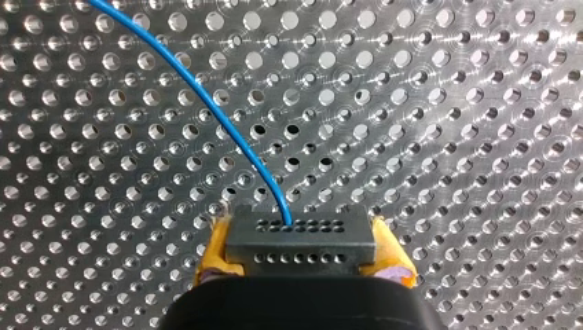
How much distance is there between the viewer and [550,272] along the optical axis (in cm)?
26.5

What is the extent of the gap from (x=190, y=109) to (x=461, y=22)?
15.3 centimetres

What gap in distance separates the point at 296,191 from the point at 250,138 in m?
0.04

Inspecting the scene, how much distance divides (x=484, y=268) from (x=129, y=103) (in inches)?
9.49

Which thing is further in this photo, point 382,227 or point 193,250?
point 193,250

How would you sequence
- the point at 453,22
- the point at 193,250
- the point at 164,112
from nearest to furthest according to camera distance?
the point at 453,22, the point at 164,112, the point at 193,250

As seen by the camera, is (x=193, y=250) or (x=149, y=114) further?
(x=193, y=250)

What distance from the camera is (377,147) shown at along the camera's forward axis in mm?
241

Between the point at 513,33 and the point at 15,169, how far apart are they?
0.30 metres

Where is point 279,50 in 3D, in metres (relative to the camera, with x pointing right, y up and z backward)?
(-0.007, 0.068, -0.224)

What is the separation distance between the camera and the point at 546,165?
239mm

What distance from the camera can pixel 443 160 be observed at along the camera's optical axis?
24.2cm

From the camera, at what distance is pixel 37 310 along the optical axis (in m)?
0.30

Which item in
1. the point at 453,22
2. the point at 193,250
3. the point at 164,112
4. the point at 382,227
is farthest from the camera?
the point at 193,250

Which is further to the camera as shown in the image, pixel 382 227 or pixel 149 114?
pixel 149 114

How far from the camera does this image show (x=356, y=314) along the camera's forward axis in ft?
0.25

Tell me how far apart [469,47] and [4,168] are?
0.28 meters

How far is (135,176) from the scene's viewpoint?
0.26 m

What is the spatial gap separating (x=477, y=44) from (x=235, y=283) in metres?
0.20

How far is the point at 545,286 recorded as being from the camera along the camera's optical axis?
0.27 m

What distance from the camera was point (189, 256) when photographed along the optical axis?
276mm

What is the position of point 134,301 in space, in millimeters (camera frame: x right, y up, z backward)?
(-112, -88, -292)

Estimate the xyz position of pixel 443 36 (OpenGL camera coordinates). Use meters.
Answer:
(0.078, 0.073, -0.217)
